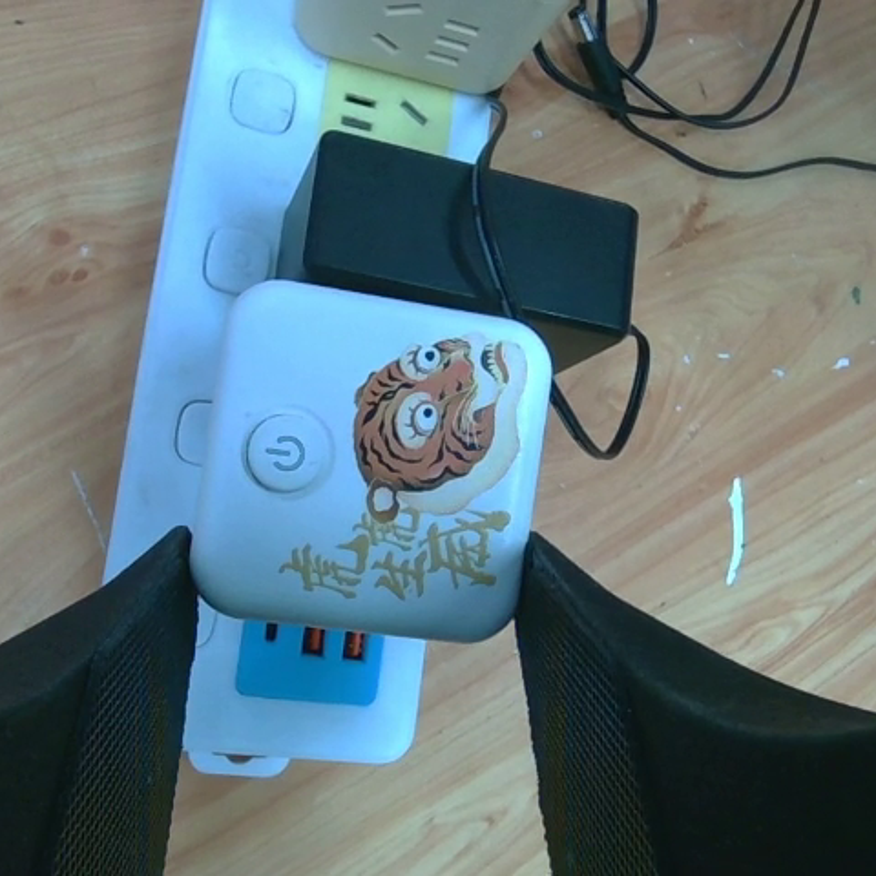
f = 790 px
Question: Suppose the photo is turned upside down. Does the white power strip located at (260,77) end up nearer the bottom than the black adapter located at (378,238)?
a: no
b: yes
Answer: b

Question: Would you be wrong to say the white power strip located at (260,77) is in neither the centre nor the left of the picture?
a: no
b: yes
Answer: b

